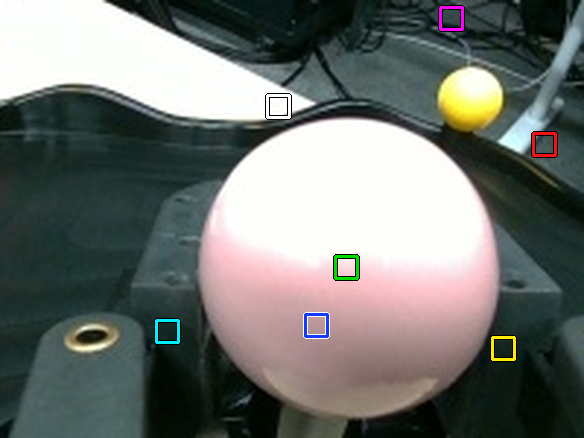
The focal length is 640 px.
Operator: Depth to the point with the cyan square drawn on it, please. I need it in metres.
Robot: 0.078
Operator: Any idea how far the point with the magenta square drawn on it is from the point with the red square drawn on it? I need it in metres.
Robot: 0.654
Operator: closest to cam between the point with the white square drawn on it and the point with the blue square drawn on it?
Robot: point with the blue square drawn on it
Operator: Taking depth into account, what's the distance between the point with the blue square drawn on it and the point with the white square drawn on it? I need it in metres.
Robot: 0.470
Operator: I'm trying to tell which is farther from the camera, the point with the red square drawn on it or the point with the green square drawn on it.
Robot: point with the red square drawn on it
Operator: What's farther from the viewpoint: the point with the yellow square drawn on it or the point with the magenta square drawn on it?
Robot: point with the magenta square drawn on it
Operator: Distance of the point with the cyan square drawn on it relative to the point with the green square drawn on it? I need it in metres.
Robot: 0.024
